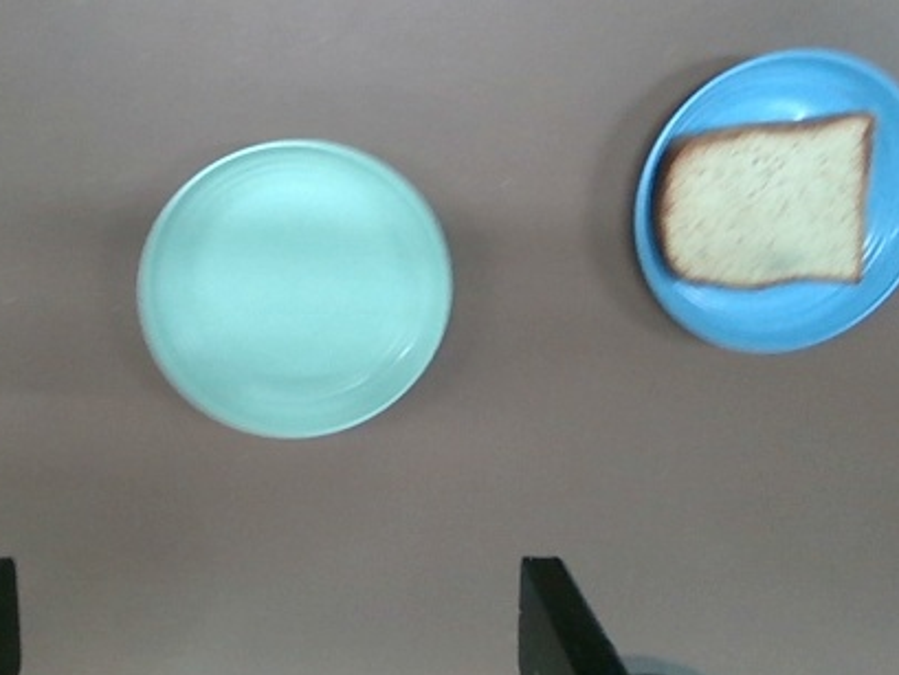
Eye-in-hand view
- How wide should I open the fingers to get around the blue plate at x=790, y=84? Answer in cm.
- Looks like 20.5 centimetres.
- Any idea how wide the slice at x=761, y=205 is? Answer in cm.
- About 14.0 centimetres, judging by the image.
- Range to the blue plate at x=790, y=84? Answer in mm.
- Approximately 552 millimetres.
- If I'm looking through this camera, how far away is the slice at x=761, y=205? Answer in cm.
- Close to 55.3 centimetres.
